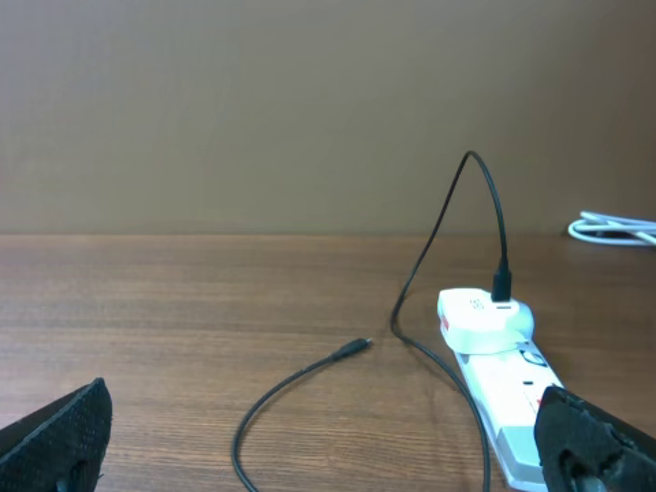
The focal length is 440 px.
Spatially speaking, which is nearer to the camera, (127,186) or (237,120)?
(237,120)

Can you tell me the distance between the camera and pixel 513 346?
0.352 m

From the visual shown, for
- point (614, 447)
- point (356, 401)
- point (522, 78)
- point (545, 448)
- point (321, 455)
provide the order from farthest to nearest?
point (522, 78) → point (356, 401) → point (321, 455) → point (545, 448) → point (614, 447)

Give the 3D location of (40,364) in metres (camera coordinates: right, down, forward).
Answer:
(-0.257, 0.106, 0.390)

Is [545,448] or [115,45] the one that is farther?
[115,45]

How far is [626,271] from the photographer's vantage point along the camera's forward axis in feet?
1.708

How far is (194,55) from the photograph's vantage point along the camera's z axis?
1.766 feet

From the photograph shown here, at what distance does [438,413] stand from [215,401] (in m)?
0.172

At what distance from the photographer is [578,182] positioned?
58.6 cm

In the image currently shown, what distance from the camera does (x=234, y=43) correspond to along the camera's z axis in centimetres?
53.1

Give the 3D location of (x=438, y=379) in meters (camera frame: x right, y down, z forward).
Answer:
(0.090, 0.110, 0.365)

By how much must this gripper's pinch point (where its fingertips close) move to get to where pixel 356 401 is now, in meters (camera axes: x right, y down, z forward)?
(0.023, 0.086, 0.250)

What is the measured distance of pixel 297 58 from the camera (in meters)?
0.534

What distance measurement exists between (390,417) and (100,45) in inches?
21.22

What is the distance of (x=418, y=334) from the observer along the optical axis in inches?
16.50

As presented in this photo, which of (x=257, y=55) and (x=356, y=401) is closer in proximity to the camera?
(x=356, y=401)

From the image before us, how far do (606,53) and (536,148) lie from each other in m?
0.126

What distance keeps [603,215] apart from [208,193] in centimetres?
53.9

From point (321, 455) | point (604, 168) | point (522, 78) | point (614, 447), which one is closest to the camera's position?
point (614, 447)

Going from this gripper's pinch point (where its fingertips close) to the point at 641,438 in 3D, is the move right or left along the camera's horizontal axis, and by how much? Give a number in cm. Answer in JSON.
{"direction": "right", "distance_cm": 5.1}

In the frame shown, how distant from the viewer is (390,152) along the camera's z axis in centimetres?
58.1

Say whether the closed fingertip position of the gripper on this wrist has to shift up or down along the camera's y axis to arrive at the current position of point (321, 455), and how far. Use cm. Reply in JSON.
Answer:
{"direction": "down", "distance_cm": 10.8}

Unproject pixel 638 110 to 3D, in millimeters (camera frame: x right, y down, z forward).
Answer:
(381, -167, 542)

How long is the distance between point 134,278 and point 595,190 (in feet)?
1.974

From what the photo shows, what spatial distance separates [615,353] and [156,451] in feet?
1.263

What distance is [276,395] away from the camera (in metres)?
0.351

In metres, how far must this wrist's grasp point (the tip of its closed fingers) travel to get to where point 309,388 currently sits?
0.276
